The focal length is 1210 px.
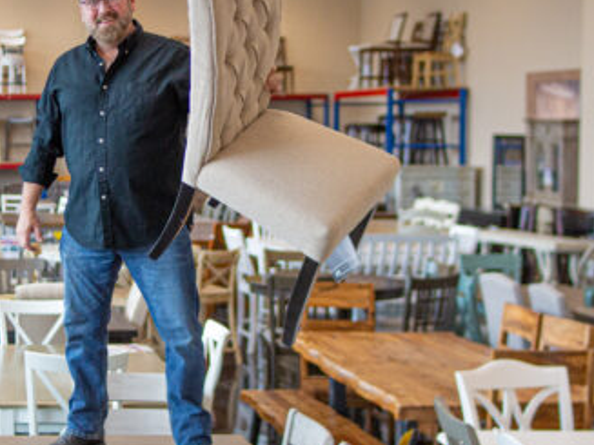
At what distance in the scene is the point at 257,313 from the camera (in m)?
8.36

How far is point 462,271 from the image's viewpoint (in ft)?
27.6

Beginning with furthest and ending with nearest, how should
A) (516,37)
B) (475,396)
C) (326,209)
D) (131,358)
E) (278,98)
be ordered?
(278,98) > (516,37) > (131,358) > (475,396) > (326,209)

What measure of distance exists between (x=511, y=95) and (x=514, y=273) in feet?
20.1

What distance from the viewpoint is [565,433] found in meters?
4.17

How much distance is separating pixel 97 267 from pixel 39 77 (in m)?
16.1

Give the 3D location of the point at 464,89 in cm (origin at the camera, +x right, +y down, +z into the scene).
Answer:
(206, -165, 1536)

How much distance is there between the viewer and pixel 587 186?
39.5ft

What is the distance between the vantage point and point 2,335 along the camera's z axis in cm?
529

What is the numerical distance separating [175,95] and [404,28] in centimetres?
1413

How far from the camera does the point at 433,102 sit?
16292mm

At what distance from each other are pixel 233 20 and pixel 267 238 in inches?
320

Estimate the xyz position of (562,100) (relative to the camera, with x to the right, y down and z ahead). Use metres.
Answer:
(2.79, -1.29, 13.23)

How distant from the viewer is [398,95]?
15.9 meters

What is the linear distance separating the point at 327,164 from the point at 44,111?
1.41m

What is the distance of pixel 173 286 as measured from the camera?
10.3 feet

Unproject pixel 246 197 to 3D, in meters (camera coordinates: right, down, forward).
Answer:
(-0.09, -0.04, 2.13)

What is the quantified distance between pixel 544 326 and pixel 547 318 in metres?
0.04

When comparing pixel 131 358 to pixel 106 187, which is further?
pixel 131 358

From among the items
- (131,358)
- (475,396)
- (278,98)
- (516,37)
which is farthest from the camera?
(278,98)

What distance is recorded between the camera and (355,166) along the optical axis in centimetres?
219

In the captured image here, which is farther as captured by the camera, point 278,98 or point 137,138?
point 278,98

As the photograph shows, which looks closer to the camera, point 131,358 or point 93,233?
point 93,233
